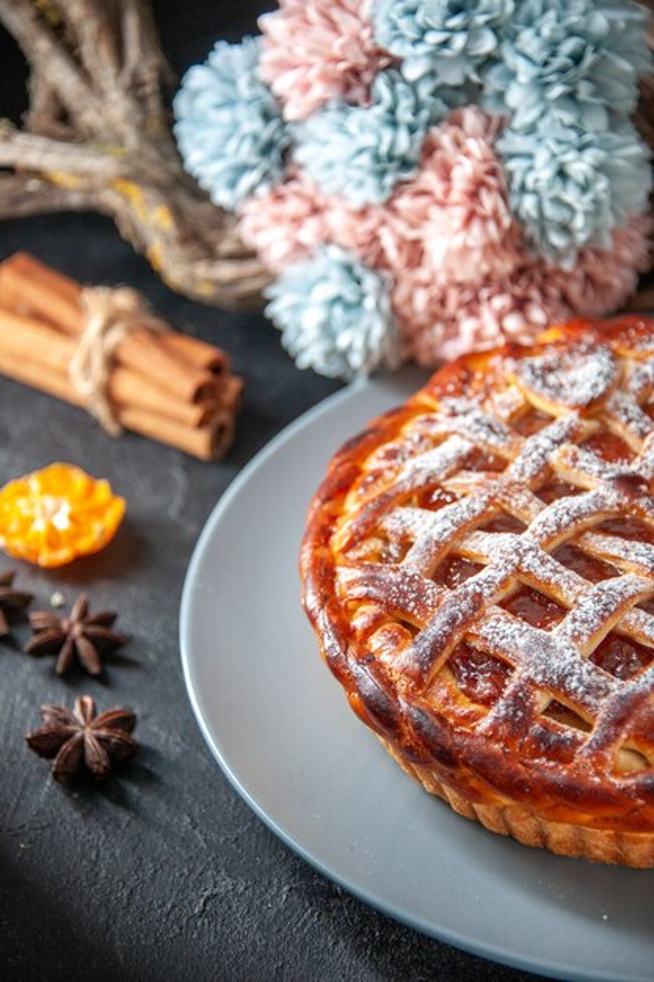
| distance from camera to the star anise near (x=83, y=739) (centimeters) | 58.9 |
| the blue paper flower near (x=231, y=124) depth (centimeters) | 64.8 |
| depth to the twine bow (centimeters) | 69.1 |
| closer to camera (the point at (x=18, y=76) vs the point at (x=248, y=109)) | point at (x=248, y=109) |
